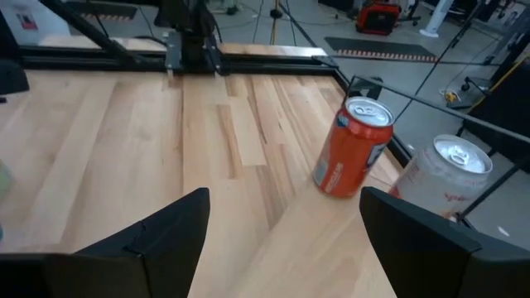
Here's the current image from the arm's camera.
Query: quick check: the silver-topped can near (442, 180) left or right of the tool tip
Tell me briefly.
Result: Hmm, right.
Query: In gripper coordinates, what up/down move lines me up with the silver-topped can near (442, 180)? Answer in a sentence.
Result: You'd move 5.9 cm down.
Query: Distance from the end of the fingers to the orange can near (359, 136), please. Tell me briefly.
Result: 20.3 cm away.
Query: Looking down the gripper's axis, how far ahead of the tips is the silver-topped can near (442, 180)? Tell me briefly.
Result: 13.1 cm from the fingertips.
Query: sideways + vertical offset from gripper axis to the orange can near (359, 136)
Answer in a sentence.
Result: It's 9.2 cm right and 3.0 cm down.
